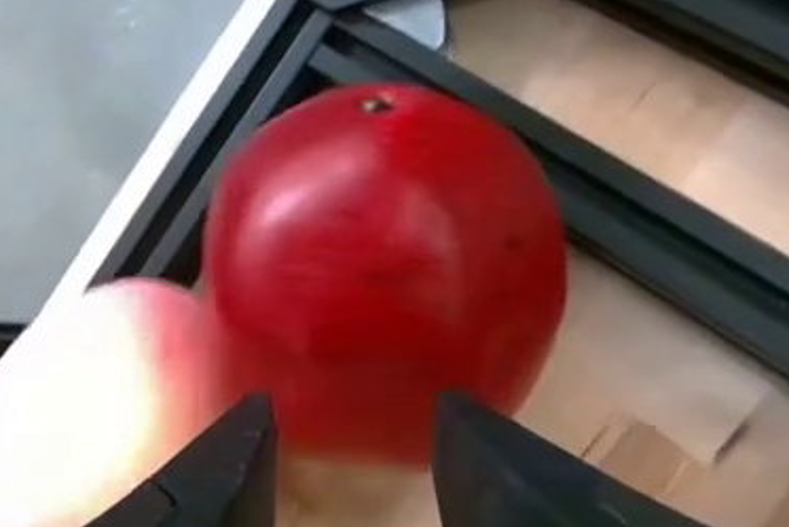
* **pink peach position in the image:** (83, 415)
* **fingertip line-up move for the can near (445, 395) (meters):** no can in this image
